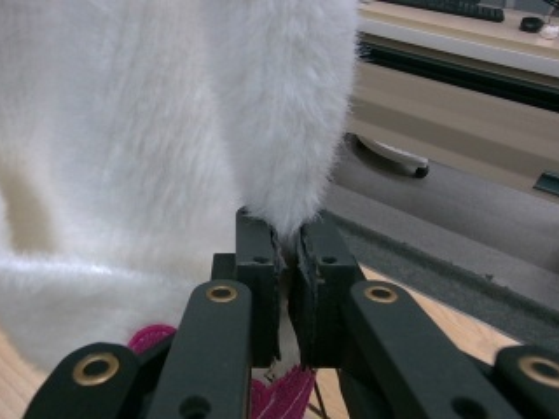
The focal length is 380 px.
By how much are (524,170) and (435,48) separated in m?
0.472

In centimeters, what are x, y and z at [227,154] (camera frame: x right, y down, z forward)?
(-1.5, -1.6, 11.2)

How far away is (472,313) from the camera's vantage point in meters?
1.257

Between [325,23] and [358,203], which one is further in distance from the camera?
[358,203]

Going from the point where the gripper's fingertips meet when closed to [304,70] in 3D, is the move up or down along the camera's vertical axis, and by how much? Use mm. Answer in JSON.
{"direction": "up", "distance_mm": 38}

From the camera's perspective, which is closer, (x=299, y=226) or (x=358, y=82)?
(x=299, y=226)

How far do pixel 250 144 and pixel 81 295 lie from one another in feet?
0.308

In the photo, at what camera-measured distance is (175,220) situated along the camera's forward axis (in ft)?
0.475

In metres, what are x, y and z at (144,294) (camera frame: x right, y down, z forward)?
(-0.054, 0.033, 0.146)

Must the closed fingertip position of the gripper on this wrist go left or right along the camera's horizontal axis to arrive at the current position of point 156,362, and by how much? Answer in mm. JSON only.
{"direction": "left", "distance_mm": 20}

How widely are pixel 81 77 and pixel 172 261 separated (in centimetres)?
7.6

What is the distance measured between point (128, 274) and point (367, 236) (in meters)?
1.396

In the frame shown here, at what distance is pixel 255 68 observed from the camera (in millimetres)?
88

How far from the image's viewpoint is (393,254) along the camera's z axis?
4.681ft

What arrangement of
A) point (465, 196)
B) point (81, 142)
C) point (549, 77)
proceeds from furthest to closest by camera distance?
point (465, 196)
point (549, 77)
point (81, 142)

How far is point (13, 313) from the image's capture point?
141mm

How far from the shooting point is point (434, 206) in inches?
66.68

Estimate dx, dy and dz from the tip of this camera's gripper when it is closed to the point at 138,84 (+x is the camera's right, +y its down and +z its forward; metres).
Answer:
(-0.045, -0.048, 0.008)

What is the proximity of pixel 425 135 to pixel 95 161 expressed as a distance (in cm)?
133.7

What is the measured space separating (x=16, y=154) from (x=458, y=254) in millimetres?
1542

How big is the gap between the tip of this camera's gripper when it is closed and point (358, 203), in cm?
157.3

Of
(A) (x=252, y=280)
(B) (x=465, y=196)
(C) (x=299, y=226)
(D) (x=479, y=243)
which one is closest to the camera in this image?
(A) (x=252, y=280)

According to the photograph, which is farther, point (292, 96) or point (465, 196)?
point (465, 196)

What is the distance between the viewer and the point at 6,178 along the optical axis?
0.480 feet

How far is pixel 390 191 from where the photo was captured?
5.744 feet

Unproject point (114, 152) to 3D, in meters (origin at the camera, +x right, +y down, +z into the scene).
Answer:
(-0.063, -0.022, 0.139)

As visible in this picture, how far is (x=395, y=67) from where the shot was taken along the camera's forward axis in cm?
94.7
